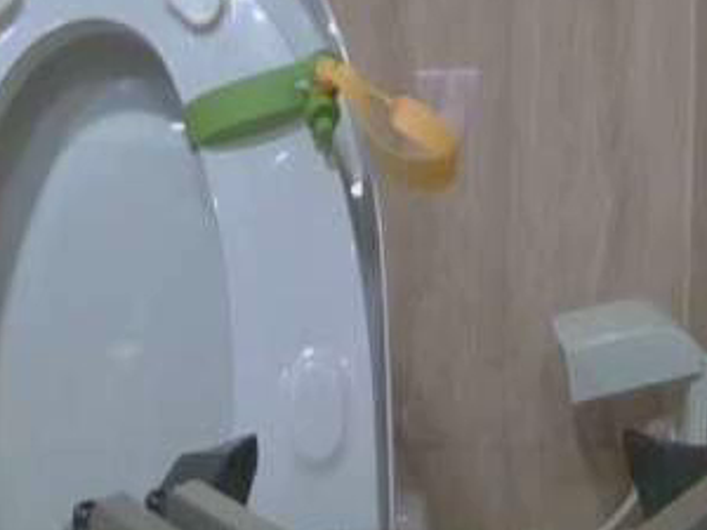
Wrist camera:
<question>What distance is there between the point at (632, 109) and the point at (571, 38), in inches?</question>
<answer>3.0 inches</answer>
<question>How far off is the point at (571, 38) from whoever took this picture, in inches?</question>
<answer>27.2 inches</answer>
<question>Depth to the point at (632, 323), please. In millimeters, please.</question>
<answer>590 millimeters</answer>
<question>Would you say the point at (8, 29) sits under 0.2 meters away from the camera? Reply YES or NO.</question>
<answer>NO</answer>
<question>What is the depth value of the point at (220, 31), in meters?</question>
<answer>0.465 meters</answer>
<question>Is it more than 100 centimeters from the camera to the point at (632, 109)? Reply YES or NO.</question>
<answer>NO</answer>
